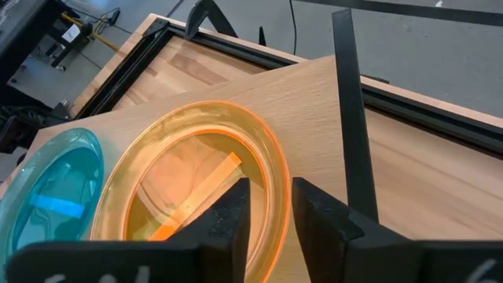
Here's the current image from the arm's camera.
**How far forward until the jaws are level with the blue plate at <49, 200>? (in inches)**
Roughly 5 inches.

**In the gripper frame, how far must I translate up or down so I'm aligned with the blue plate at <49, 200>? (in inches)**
It's 4 inches down in the gripper's frame.

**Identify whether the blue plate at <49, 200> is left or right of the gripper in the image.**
The blue plate at <49, 200>? left.

